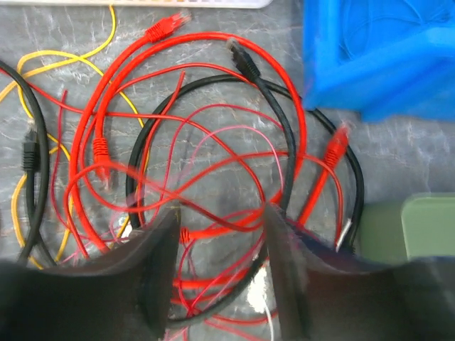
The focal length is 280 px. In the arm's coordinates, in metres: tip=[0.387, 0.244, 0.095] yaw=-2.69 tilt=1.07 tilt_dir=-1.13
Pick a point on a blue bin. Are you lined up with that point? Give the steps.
Blue bin: pixel (379, 56)
Spot straight below the gripper: (220, 216)
Error right in the picture: about 0.087 m
Error up in the picture: about 0.082 m
Picture right, in the arm's axes = (cos(yaw), sin(yaw)) = (cos(-2.69), sin(-2.69)) = (-0.900, -0.436)
Picture up, in the arm's axes = (-sin(yaw), cos(yaw)) = (0.436, -0.900)
Move = error right * picture right + error up * picture up = 0.087 * (-0.900, -0.436) + 0.082 * (0.436, -0.900) = (-0.043, -0.112) m
Target = tip + move = (0.387, 0.244) + (-0.043, -0.112) = (0.344, 0.132) m
Distance to move = sqrt((-0.043)^2 + (-0.112)^2) = 0.120 m
Lined up (within 0.02 m)? 0.120 >= 0.02, so no
